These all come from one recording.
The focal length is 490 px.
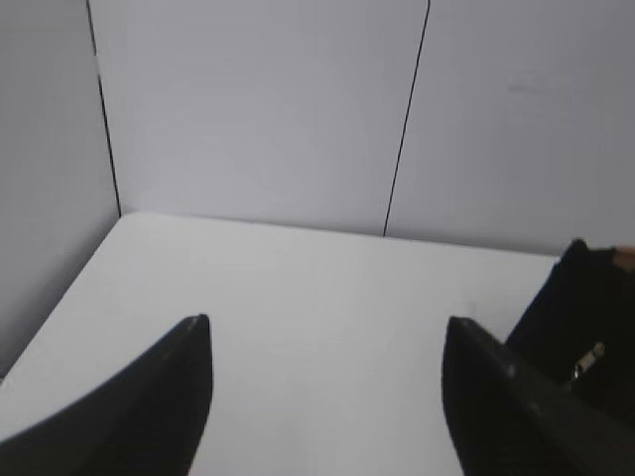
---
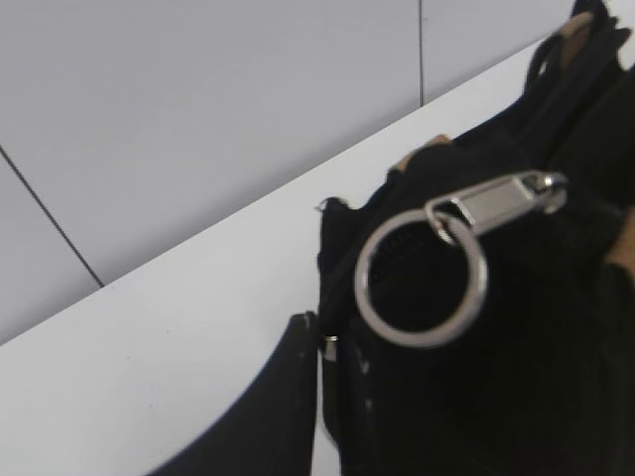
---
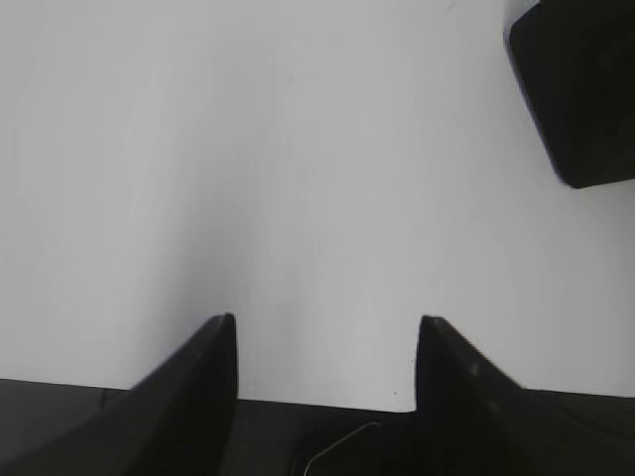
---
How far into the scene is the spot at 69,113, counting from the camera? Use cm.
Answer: ~39.3 centimeters.
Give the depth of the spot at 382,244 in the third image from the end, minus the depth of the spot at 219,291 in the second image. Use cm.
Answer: 27.6 centimeters.
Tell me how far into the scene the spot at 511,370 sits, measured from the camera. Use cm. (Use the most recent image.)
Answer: ~36.5 centimeters.
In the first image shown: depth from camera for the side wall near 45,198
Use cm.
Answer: ~53.9 centimeters.
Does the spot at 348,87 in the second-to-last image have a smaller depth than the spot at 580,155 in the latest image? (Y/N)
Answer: N.
